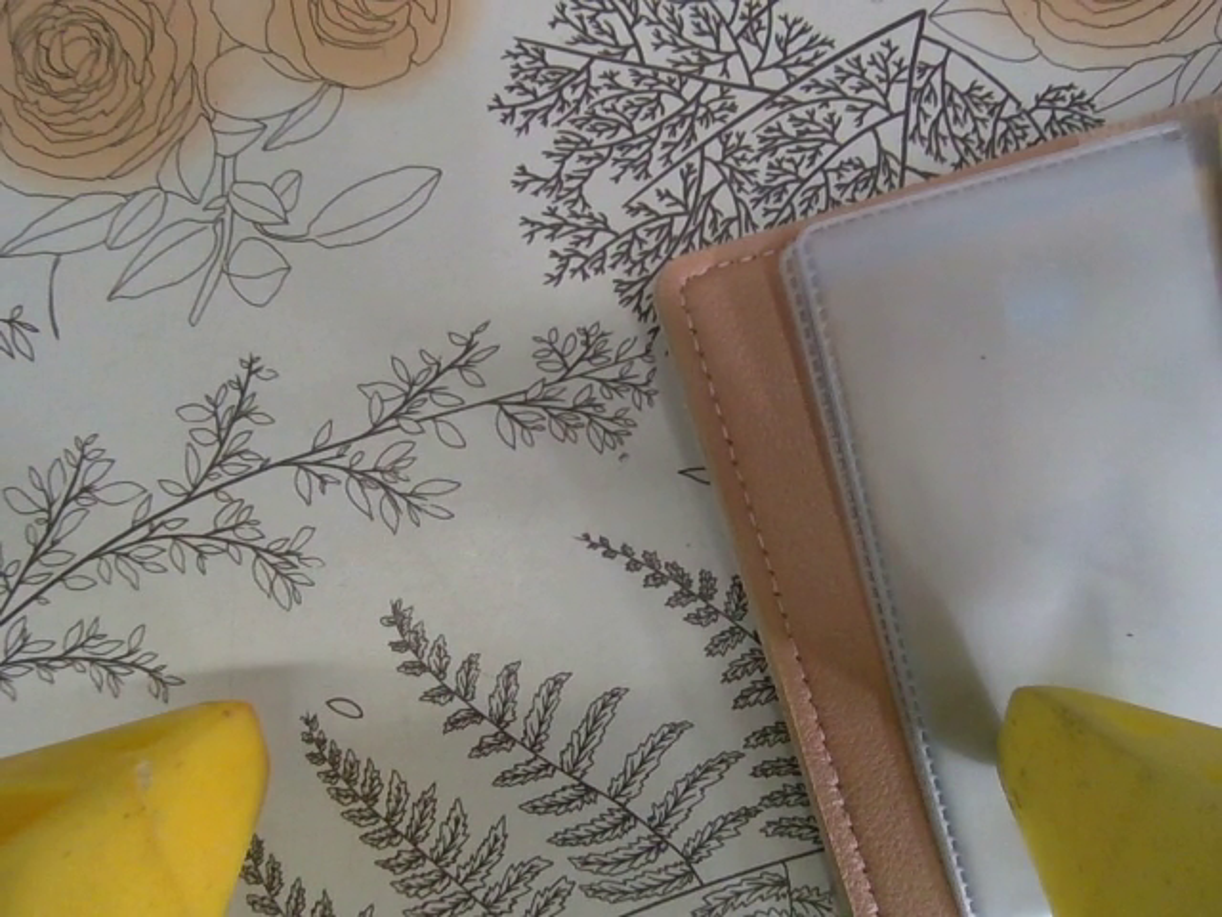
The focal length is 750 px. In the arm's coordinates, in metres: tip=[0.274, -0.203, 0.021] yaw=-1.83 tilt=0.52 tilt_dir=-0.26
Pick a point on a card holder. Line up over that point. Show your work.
Card holder: at (951, 383)
Spot straight below the gripper: (631, 715)
Offset right in the image ≈ 0.041 m
Offset up in the image ≈ 0.043 m
Image right, in the arm's axes = (cos(yaw), sin(yaw)) = (cos(-1.83), sin(-1.83)) = (-0.256, -0.967)
Image up, in the arm's axes = (-sin(yaw), cos(yaw)) = (0.967, -0.256)
Move = offset right × image right + offset up × image up = 0.041 × (-0.256, -0.967) + 0.043 × (0.967, -0.256) = (0.031, -0.051) m
Target = tip + move = (0.274, -0.203) + (0.031, -0.051) = (0.305, -0.254) m
Length of the move = √(0.031² + (-0.051)²) = 0.060 m
Lined up before moving (within 0.02 m)? 0.060 ≥ 0.02, so no
